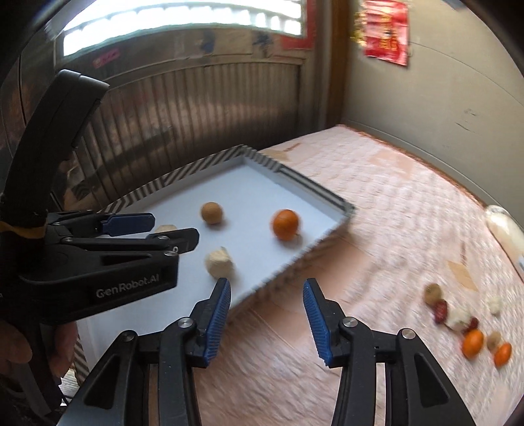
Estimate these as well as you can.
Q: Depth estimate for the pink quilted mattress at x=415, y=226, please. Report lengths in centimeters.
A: roughly 23.8 cm
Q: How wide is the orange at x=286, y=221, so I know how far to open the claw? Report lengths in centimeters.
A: roughly 2.7 cm
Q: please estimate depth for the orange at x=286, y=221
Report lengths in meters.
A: roughly 0.203 m
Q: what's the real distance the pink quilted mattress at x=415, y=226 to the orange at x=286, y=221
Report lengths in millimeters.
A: roughly 207 mm
